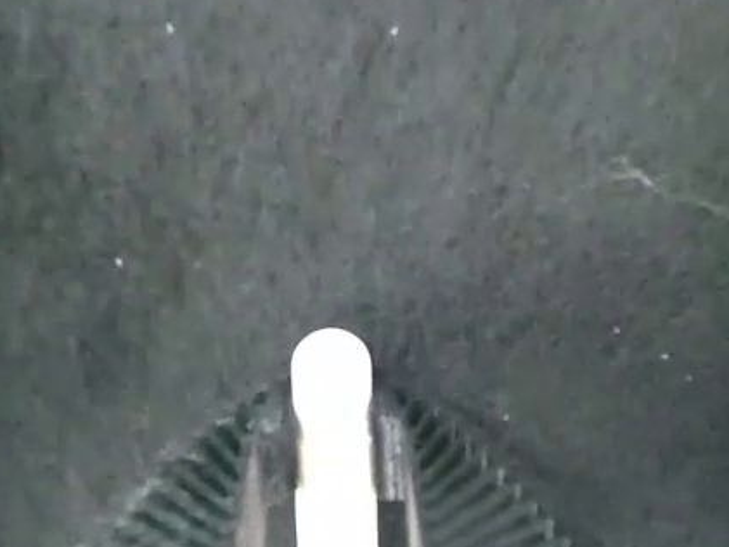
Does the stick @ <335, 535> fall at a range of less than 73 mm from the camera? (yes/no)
No.

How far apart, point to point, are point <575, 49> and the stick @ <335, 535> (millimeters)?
Approximately 80 mm.

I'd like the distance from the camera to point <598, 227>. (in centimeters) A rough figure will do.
11 cm or so.

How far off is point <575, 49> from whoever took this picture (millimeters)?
It's 109 mm away.

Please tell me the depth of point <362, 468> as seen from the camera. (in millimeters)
It's about 118 mm away.

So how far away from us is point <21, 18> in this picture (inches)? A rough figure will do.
It's 4 in away.

